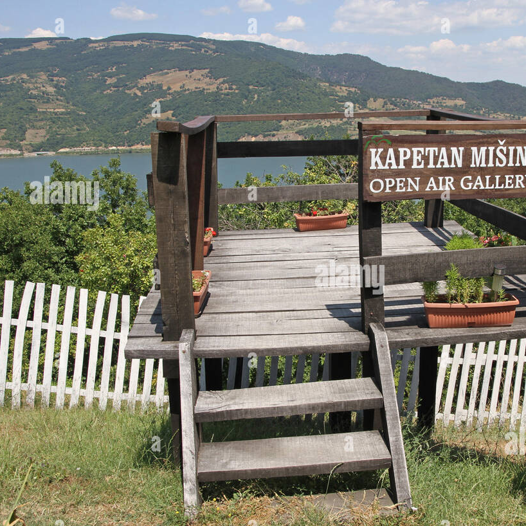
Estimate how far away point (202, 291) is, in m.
5.016
